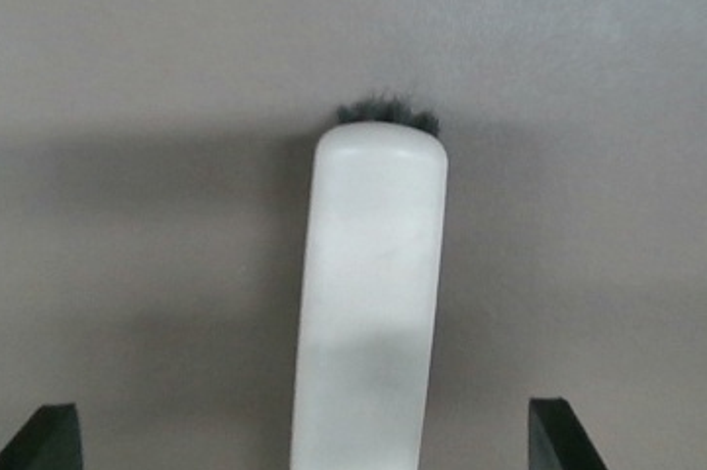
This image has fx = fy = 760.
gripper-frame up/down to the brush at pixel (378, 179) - 1.7 in up
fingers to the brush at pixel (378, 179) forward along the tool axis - 2.1 in
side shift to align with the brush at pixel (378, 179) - 0.7 in right
